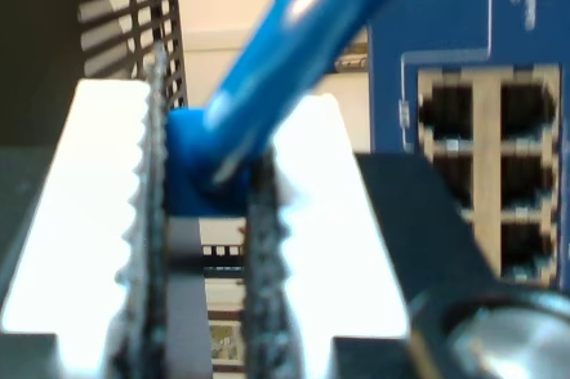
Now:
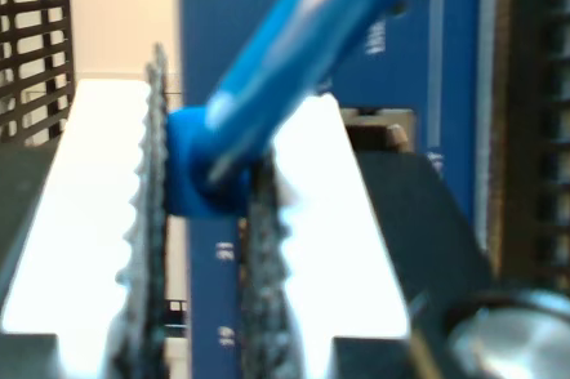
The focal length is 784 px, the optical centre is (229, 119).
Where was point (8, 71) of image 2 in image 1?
[125, 18]
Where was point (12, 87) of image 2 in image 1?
[131, 31]
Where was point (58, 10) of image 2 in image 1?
out of view
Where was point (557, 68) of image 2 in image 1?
out of view
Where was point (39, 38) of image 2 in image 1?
out of view
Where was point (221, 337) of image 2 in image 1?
hidden
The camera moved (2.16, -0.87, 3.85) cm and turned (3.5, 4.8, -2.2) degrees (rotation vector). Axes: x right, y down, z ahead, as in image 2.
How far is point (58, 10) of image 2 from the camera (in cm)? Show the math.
Match in image 1: out of view, so can't triangulate
Depth by eye ≈ 51.3 cm
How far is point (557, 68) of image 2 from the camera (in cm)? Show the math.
Match in image 1: out of view, so can't triangulate
Depth by eye ≈ 10.4 cm
